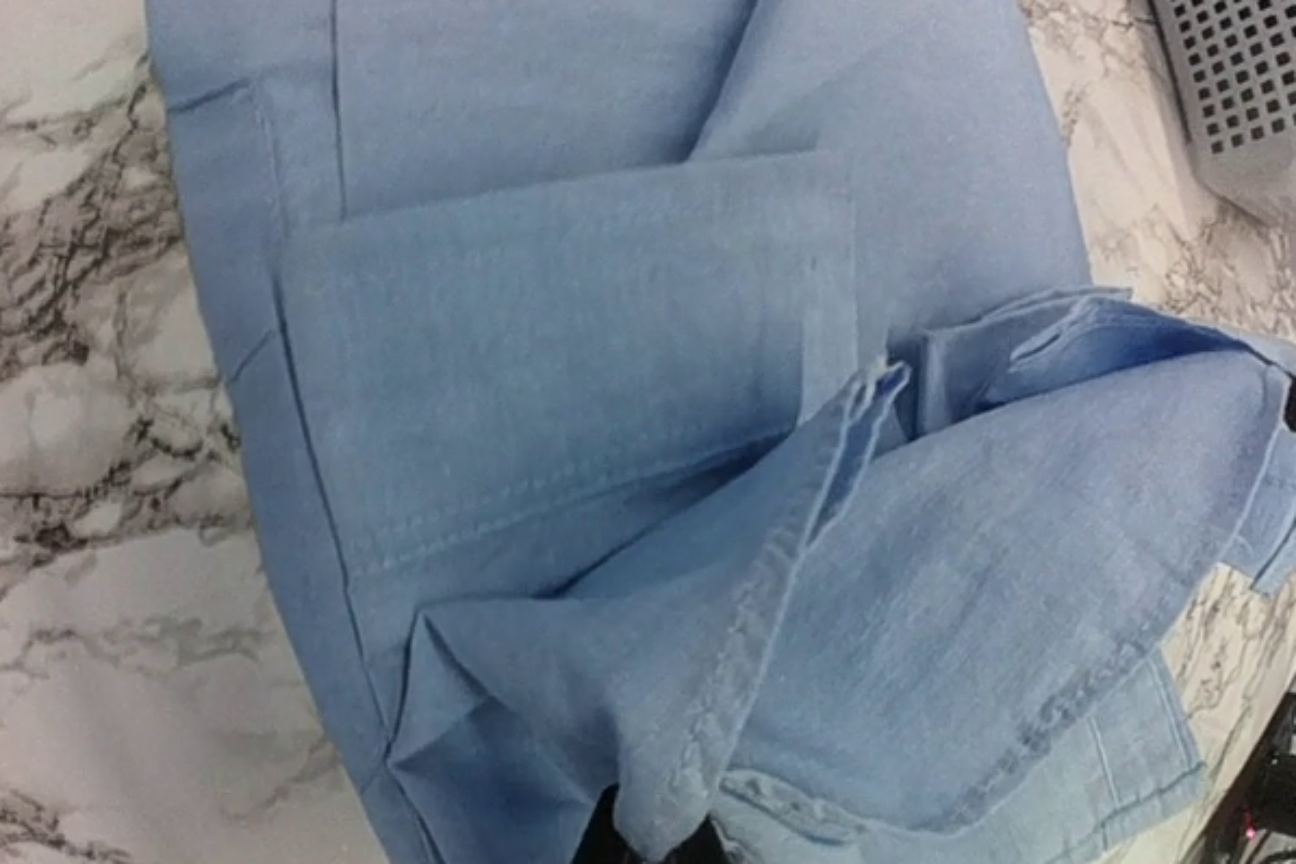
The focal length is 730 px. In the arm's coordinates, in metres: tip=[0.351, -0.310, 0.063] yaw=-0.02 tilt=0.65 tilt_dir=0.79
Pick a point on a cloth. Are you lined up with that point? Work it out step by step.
Cloth: at (667, 383)
Where the gripper would land if it went straight down: (548, 724)
Gap right in the image ~ 0.021 m
Gap up in the image ~ 0.063 m
Image right, in the arm's axes = (cos(yaw), sin(yaw)) = (cos(-0.02), sin(-0.02)) = (1.000, -0.020)
Image up, in the arm's axes = (-sin(yaw), cos(yaw)) = (0.020, 1.000)
Move = gap right * image right + gap up * image up = 0.021 * (1.000, -0.020) + 0.063 * (0.020, 1.000) = (0.022, 0.063) m
Target = tip + move = (0.351, -0.310) + (0.022, 0.063) = (0.373, -0.247) m
Length of the move = sqrt(0.022**2 + 0.063**2) = 0.067 m
Lined up (within 0.02 m)? 0.067 >= 0.02, so no
